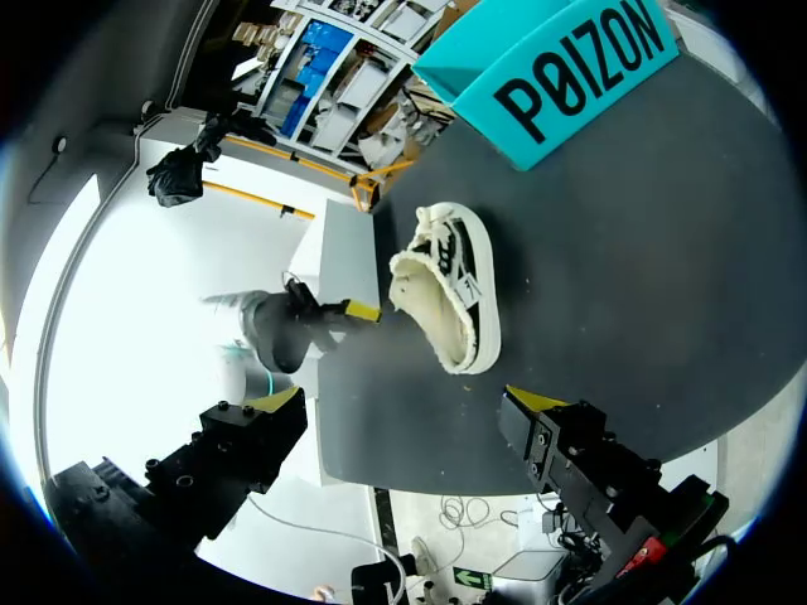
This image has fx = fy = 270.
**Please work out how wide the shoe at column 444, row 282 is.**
I'd put it at 138 millimeters.

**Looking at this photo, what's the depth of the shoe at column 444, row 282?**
290 millimeters.

